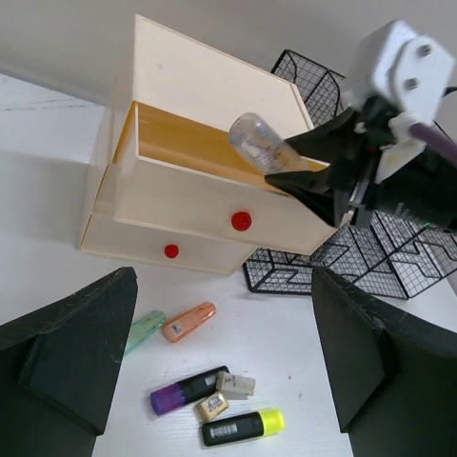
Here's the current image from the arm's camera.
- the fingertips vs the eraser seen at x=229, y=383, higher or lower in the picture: higher
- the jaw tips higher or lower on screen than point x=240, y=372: higher
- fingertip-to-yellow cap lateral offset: 5.1 cm right
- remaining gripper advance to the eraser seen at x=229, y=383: 6.0 cm
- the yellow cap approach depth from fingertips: 2.8 cm
